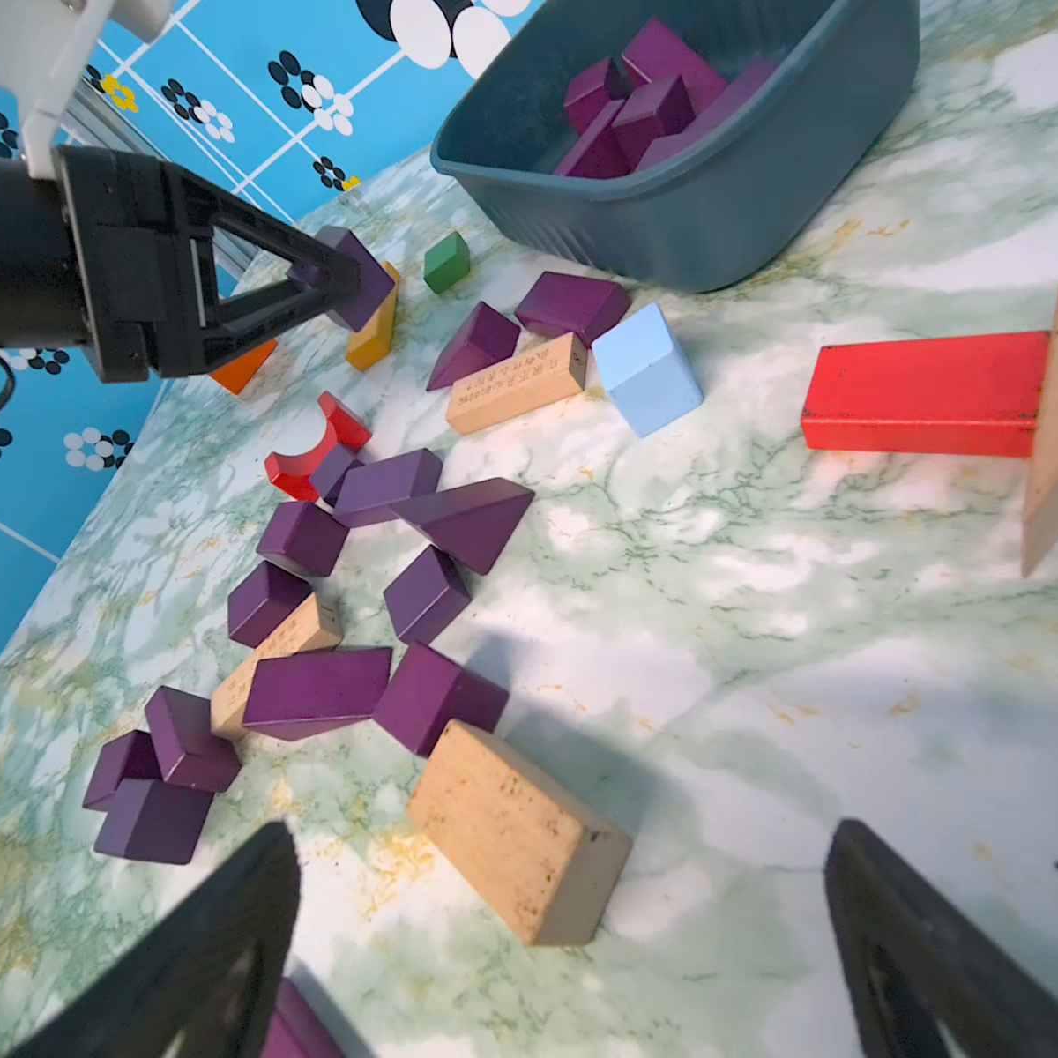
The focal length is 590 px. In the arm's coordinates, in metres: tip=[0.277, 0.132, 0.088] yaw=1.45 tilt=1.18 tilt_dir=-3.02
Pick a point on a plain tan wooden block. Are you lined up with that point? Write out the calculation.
Plain tan wooden block: at (532, 846)
Where the gripper would land if lowered vertically: (708, 907)
Error right in the picture ≈ -0.035 m
Error up in the picture ≈ 0.011 m
Picture right, in the arm's axes = (cos(yaw), sin(yaw)) = (cos(1.45), sin(1.45)) = (0.121, 0.993)
Picture up, in the arm's axes = (-sin(yaw), cos(yaw)) = (-0.993, 0.121)
Move = error right · picture right + error up · picture up = -0.035 · (0.121, 0.993) + 0.011 · (-0.993, 0.121) = (-0.015, -0.033) m
New position = tip + move = (0.277, 0.132) + (-0.015, -0.033) = (0.262, 0.099) m
Distance to move = √((-0.015)² + (-0.033)²) = 0.036 m
Lined up (within 0.02 m)? 0.036 ≥ 0.02, so no
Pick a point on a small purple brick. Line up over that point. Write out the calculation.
Small purple brick: at (315, 692)
Where the gripper would land if lowered vertically: (708, 907)
Error right in the picture ≈ -0.153 m
Error up in the picture ≈ 0.077 m
Picture right, in the arm's axes = (cos(yaw), sin(yaw)) = (cos(1.45), sin(1.45)) = (0.121, 0.993)
Picture up, in the arm's axes = (-sin(yaw), cos(yaw)) = (-0.993, 0.121)
Move = error right · picture right + error up · picture up = -0.153 · (0.121, 0.993) + 0.077 · (-0.993, 0.121) = (-0.095, -0.143) m
New position = tip + move = (0.277, 0.132) + (-0.095, -0.143) = (0.182, -0.011) m
Distance to move = √((-0.095)² + (-0.143)²) = 0.172 m
Lined up before moving (within 0.02 m)? 0.172 ≥ 0.02, so no
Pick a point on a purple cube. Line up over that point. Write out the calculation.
Purple cube: at (433, 692)
Where the gripper would land if lowered vertically: (708, 907)
Error right in the picture ≈ -0.074 m
Error up in the picture ≈ 0.057 m
Picture right, in the arm's axes = (cos(yaw), sin(yaw)) = (cos(1.45), sin(1.45)) = (0.121, 0.993)
Picture up, in the arm's axes = (-sin(yaw), cos(yaw)) = (-0.993, 0.121)
Move = error right · picture right + error up · picture up = -0.074 · (0.121, 0.993) + 0.057 · (-0.993, 0.121) = (-0.066, -0.067) m
New position = tip + move = (0.277, 0.132) + (-0.066, -0.067) = (0.211, 0.065) m
Distance to move = √((-0.066)² + (-0.067)²) = 0.094 m
Lined up before moving (within 0.02 m)? 0.094 ≥ 0.02, so no
